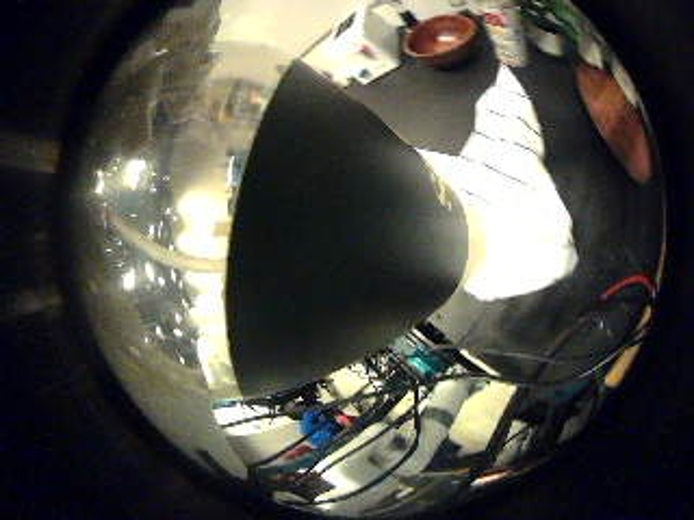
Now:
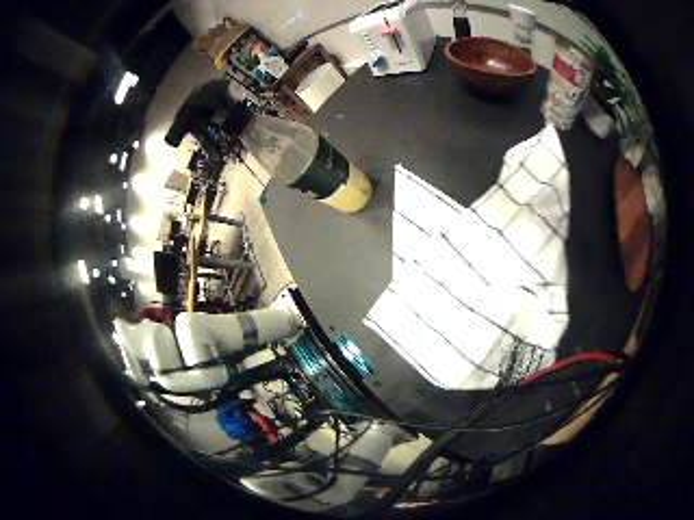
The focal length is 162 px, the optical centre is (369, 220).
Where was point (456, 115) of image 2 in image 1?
[433, 91]
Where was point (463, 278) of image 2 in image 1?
[470, 203]
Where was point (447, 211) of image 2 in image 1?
[446, 162]
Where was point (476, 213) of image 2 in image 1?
[465, 156]
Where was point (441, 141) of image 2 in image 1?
[428, 116]
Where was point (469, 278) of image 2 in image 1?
[475, 201]
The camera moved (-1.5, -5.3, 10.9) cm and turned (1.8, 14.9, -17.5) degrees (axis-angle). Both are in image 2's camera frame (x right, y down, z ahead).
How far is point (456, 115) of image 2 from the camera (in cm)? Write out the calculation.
In image 1: (433, 91)
Lens distortion: too large to triangulate
Estimated depth ≈ 26.4 cm
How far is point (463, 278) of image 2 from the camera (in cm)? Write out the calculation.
In image 1: (470, 203)
Lens distortion: too large to triangulate
Estimated depth ≈ 18.7 cm
